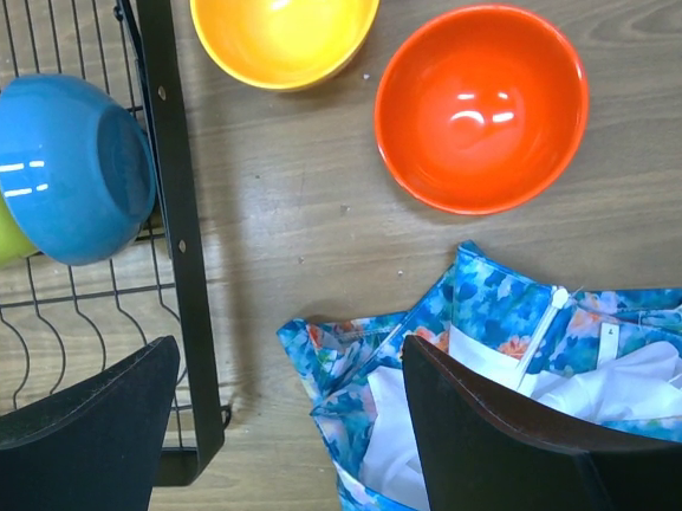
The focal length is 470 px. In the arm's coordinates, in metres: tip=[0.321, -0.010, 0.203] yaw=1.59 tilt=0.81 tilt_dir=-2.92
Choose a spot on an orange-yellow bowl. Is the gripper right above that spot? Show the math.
Orange-yellow bowl: pixel (284, 36)
Where the gripper would land: (350, 292)
Error right in the image ≈ -0.041 m
Error up in the image ≈ 0.172 m
Image right, in the arm's axes = (cos(yaw), sin(yaw)) = (cos(1.59), sin(1.59)) = (-0.019, 1.000)
Image up, in the arm's axes = (-sin(yaw), cos(yaw)) = (-1.000, -0.019)
Move = error right × image right + error up × image up = -0.041 × (-0.019, 1.000) + 0.172 × (-1.000, -0.019) = (-0.171, -0.044) m
Target = tip + move = (0.321, -0.010) + (-0.171, -0.044) = (0.150, -0.054) m
Distance to move = √((-0.171)² + (-0.044)²) = 0.177 m
Lined up (within 0.02 m)? 0.177 ≥ 0.02, so no
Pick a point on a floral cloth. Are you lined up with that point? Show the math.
Floral cloth: pixel (493, 343)
Where the gripper would land: (350, 292)
Error right in the image ≈ 0.089 m
Error up in the image ≈ -0.024 m
Image right, in the arm's axes = (cos(yaw), sin(yaw)) = (cos(1.59), sin(1.59)) = (-0.019, 1.000)
Image up, in the arm's axes = (-sin(yaw), cos(yaw)) = (-1.000, -0.019)
Move = error right × image right + error up × image up = 0.089 × (-0.019, 1.000) + (-0.024) × (-1.000, -0.019) = (0.022, 0.089) m
Target = tip + move = (0.321, -0.010) + (0.022, 0.089) = (0.343, 0.079) m
Distance to move = √(0.022² + 0.089²) = 0.092 m
Lined up (within 0.02 m)? 0.092 ≥ 0.02, so no
